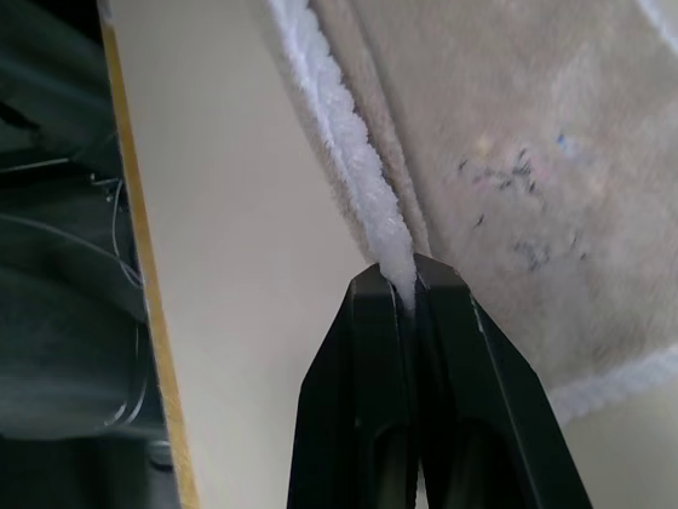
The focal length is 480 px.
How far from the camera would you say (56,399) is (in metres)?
0.30

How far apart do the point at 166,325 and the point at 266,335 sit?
31mm

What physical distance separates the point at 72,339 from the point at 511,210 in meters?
0.28

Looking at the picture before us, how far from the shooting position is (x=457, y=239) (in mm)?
152

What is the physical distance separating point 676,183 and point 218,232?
6.70 inches

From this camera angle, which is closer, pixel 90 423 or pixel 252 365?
pixel 252 365

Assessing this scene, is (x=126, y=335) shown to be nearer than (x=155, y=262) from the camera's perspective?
No

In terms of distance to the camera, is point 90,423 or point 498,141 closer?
point 498,141

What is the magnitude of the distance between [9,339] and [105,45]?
0.18m

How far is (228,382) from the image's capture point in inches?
5.50

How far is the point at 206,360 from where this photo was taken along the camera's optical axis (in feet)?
0.47

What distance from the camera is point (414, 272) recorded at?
0.273 ft

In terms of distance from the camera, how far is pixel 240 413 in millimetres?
136

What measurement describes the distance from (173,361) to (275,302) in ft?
0.11

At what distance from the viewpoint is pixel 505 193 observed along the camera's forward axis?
6.49 inches

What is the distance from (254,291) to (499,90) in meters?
0.12

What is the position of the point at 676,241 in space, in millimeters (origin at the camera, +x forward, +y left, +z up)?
(166, -120, 5)

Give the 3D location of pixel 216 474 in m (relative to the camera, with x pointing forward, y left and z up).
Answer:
(0.129, 0.033, -0.059)

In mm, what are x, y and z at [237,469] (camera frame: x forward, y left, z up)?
(130, 27, -58)

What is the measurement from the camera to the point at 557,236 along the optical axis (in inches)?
6.29

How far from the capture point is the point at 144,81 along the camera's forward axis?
18.4cm
